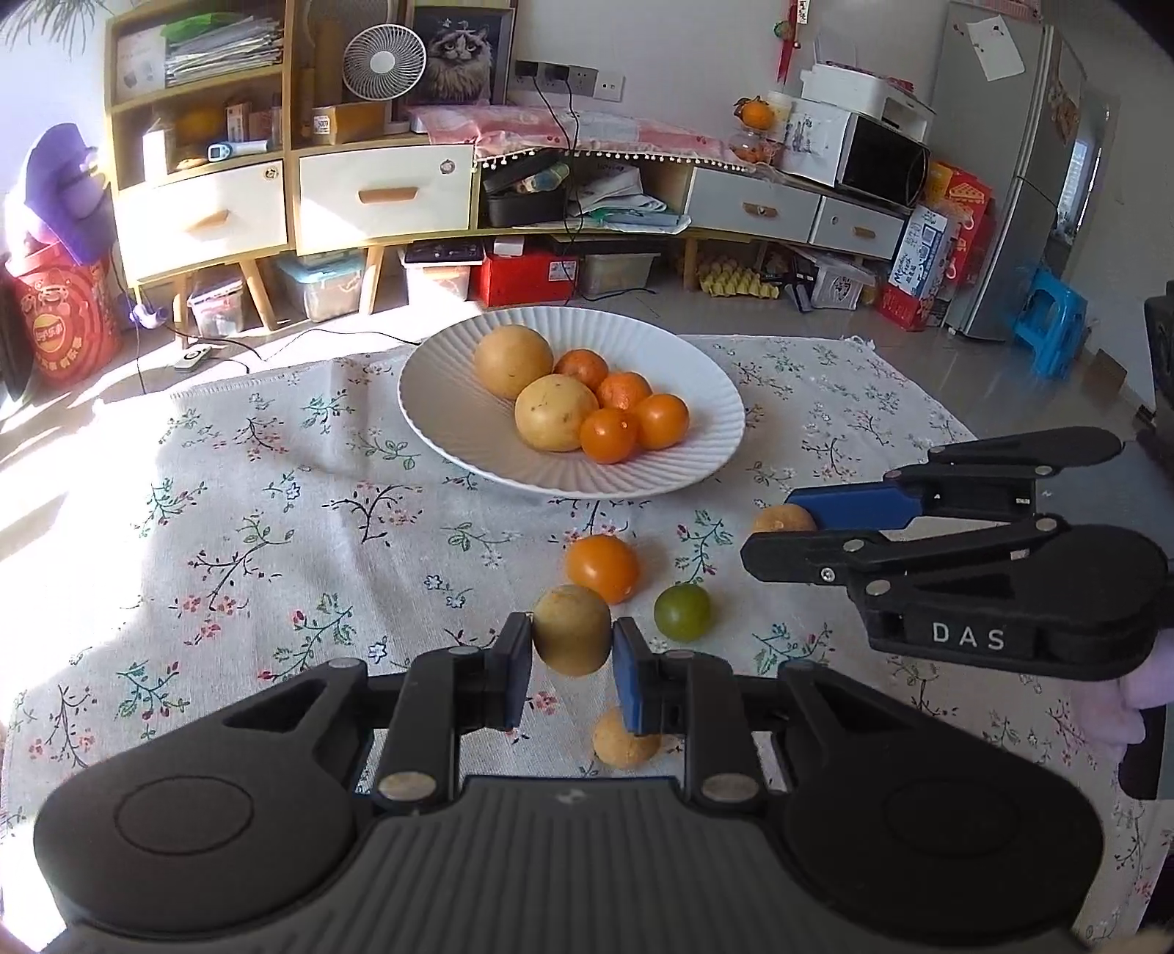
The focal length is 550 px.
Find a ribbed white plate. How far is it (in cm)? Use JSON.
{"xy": [439, 411], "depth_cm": 30.7}
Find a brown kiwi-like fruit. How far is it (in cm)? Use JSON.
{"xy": [572, 628], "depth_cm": 14.2}
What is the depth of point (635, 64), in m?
1.125
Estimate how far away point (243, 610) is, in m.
0.219
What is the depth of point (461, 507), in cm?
28.6
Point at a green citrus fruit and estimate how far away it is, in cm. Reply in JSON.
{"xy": [684, 613], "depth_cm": 23.7}
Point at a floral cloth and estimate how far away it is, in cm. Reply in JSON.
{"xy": [256, 514], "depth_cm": 26.0}
